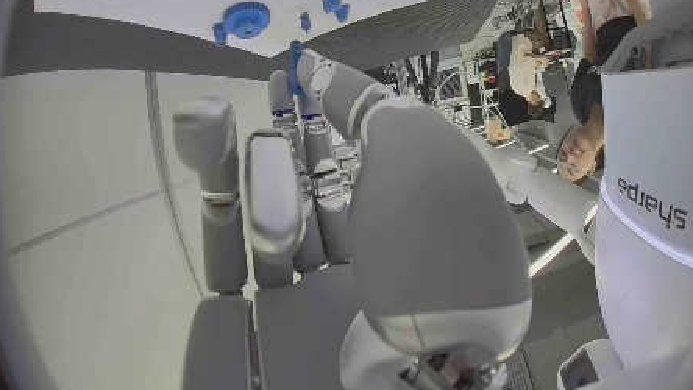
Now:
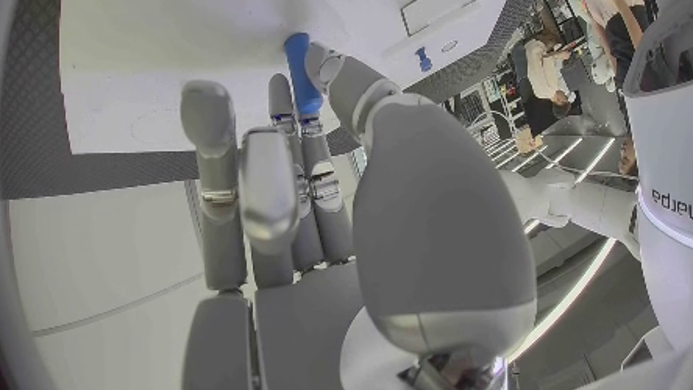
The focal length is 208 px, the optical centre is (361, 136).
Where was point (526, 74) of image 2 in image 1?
[507, 65]
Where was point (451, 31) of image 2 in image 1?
out of view
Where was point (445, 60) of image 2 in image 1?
out of view
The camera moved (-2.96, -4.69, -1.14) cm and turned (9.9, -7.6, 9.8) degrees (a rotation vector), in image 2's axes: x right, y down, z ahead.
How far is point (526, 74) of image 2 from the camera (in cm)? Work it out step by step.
In image 1: (507, 65)
Lens distortion: too large to triangulate
Depth by eye ~ 160.7 cm
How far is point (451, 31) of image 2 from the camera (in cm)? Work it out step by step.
In image 1: out of view, so can't triangulate
Depth by eye ~ 21.2 cm
